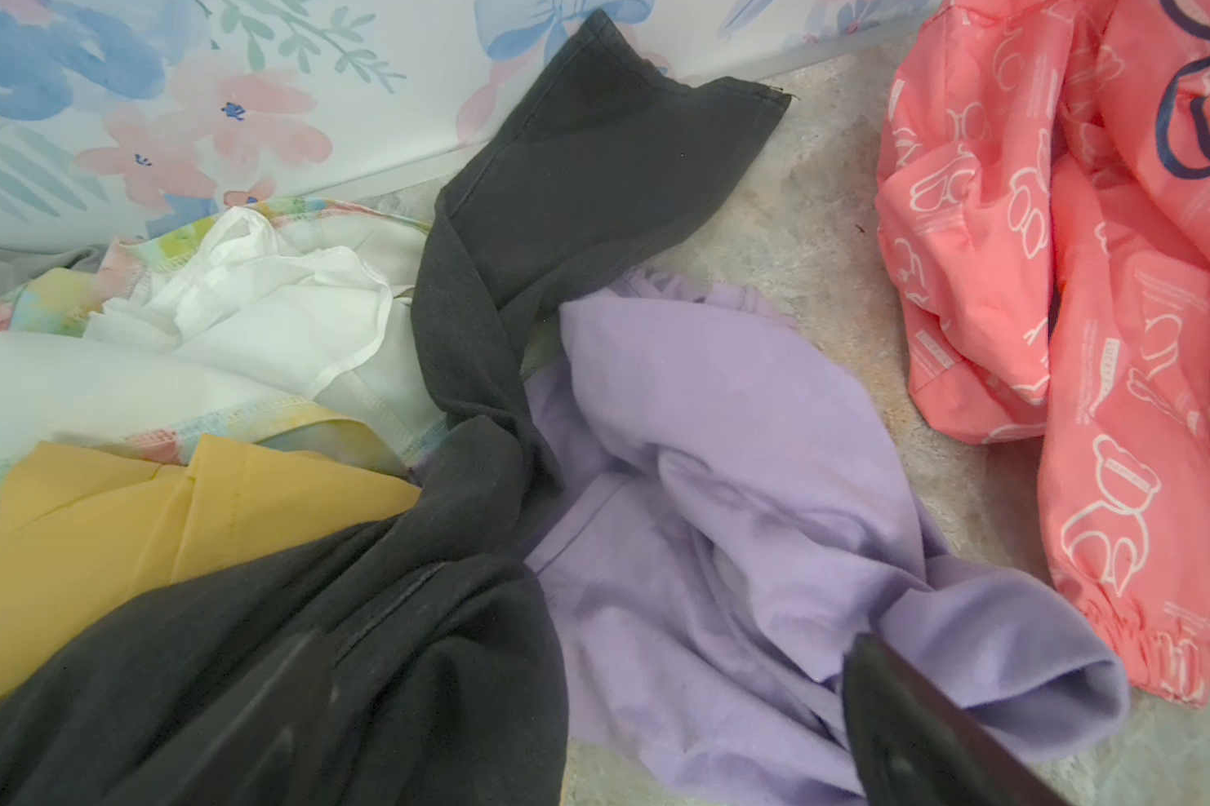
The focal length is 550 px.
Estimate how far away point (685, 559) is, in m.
0.252
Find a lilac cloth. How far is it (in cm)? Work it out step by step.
Location: (745, 538)
Edges: (602, 744), (899, 461)
Size in pixels = √((899 - 602)² + (744 - 461)²) = 410 px
Real size ≈ 17.8 cm
Distance = focal length × real size / size in pixels = 550 × 17.8 / 410 = 23.9 cm
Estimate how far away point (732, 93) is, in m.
0.443
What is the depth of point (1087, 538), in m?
0.253
